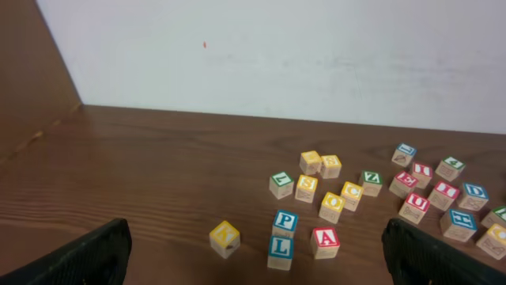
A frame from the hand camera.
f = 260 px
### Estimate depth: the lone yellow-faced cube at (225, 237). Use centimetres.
34.0 cm.

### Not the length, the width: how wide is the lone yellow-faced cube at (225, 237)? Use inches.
1.6 in.

